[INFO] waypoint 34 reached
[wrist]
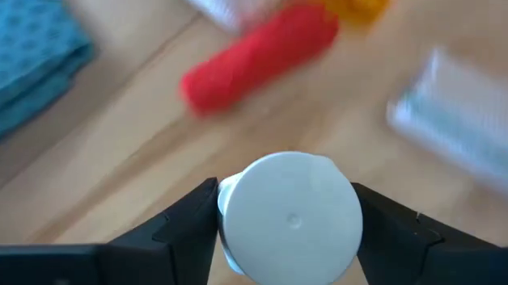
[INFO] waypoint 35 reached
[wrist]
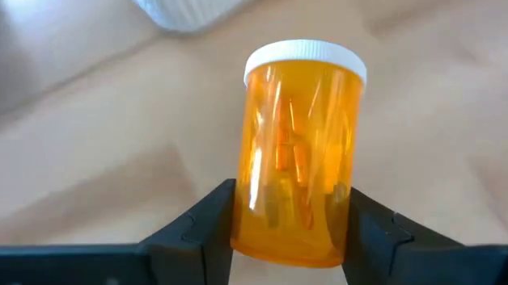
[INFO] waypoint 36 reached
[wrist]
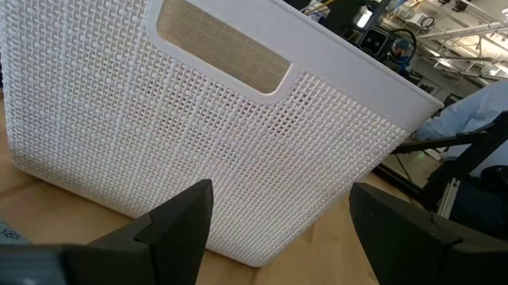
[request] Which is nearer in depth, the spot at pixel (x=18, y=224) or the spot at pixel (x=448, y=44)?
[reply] Going with the spot at pixel (x=18, y=224).
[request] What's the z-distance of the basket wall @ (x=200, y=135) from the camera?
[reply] Estimated at 0.175 m.
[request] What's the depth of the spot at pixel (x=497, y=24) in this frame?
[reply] Somewhere near 3.500 m.
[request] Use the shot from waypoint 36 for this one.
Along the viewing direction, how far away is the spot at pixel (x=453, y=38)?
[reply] Estimated at 3.803 m.
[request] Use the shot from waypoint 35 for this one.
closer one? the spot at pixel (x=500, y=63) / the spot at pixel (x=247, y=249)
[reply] The spot at pixel (x=247, y=249), it seems.
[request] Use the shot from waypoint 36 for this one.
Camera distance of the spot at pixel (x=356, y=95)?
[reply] About 0.149 m.
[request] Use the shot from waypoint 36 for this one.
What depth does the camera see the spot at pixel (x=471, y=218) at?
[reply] Its depth is about 0.709 m.
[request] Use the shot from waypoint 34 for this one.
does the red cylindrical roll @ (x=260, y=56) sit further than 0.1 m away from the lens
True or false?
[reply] true
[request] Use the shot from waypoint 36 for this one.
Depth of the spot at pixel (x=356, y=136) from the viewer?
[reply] The camera is 0.162 m from the spot at pixel (x=356, y=136).
